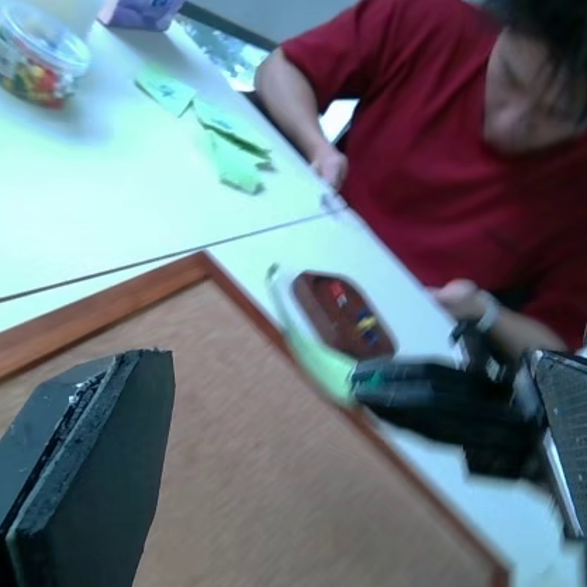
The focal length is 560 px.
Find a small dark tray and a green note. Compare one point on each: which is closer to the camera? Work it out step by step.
Small dark tray: pixel (317, 290), depth: about 44.8 cm
Green note: pixel (173, 93), depth: about 51.9 cm
Depths: 44.8 < 51.9
Closer to the camera: small dark tray
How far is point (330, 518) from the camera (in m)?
0.290
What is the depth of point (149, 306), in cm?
30.6
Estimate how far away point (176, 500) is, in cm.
23.5
